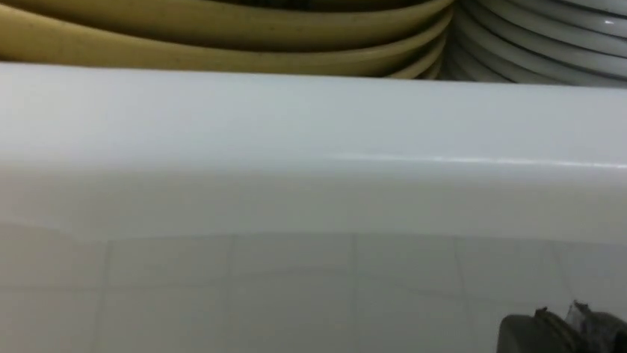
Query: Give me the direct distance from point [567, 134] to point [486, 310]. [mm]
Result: 72 mm
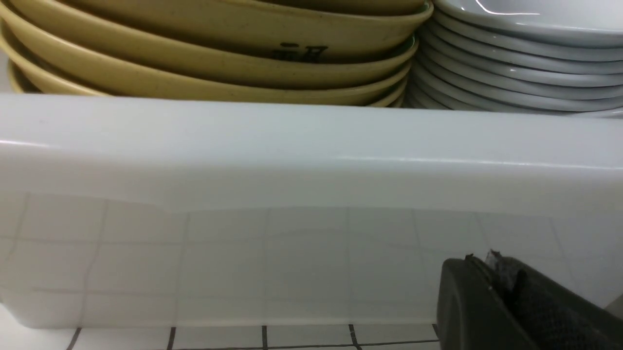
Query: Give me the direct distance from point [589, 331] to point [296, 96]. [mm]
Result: 149 mm
